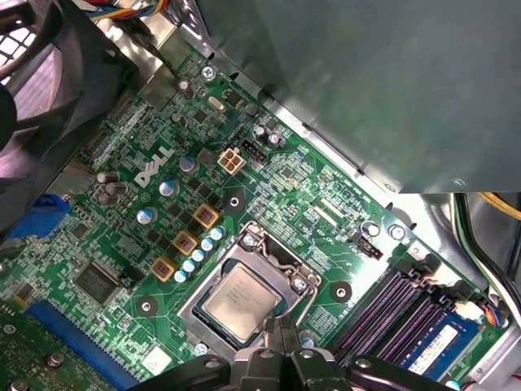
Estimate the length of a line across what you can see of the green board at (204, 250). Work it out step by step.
True size ≈ 16.0 cm
Opposite edges: (117, 359), (298, 136)
Size in the image = √((298 − 117)² + (359 − 136)²) = 287 px
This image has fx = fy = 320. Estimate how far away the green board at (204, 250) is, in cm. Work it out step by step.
Distance from the camera = focal length × true size ÷ size in the image = 320 × 16.0 ÷ 287 = 17.8 cm
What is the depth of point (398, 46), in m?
0.071
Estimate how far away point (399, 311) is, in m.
0.170
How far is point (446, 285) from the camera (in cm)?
16.1
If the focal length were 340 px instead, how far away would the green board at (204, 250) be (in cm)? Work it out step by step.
Distance from the camera = focal length × true size ÷ size in the image = 340 × 16.0 ÷ 287 = 19.0 cm
